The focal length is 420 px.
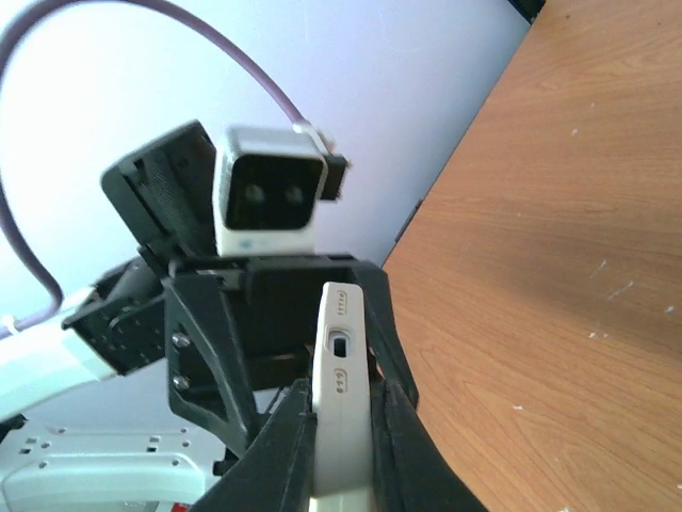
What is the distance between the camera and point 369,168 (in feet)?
2.324

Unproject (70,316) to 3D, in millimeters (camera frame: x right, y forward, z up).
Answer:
(-181, 276, -42)

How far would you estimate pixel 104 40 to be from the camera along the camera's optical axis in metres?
0.552

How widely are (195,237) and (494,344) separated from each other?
0.292 m

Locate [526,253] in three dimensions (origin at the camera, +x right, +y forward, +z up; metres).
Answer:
(0.190, 0.423, 0.001)

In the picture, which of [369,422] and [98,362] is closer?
[369,422]

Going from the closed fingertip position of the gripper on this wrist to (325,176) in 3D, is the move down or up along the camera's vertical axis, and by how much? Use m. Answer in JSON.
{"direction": "up", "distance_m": 0.067}

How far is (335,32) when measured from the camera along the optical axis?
64.8 cm

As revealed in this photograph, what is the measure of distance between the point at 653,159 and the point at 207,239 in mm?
372

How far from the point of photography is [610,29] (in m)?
0.492

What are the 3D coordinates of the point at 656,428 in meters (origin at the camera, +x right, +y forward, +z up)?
(0.198, 0.258, -0.109)

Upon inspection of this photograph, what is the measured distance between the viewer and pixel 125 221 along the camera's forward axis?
10.17 inches

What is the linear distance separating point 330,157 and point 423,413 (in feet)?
1.079

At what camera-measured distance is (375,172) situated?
0.713 meters

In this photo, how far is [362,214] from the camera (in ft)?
2.368

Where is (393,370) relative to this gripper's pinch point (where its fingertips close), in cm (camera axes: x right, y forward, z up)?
(2.0, 7.0, -1.4)

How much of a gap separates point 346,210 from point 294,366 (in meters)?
0.516

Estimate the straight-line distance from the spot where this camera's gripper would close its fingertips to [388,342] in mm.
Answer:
80

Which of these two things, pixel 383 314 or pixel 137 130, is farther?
pixel 137 130

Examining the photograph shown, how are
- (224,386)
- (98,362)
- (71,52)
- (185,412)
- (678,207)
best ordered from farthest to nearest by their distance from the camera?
(71,52) → (678,207) → (98,362) → (185,412) → (224,386)

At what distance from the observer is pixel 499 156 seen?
0.551 m

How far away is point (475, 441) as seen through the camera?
36.1 centimetres

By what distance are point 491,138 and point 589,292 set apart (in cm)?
31.5

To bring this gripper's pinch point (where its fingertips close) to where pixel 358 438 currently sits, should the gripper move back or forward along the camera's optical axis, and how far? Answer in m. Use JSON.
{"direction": "back", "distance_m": 0.020}

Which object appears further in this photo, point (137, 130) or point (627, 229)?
point (137, 130)

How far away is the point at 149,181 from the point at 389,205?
52.8cm

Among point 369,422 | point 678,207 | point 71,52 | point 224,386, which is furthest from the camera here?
point 71,52
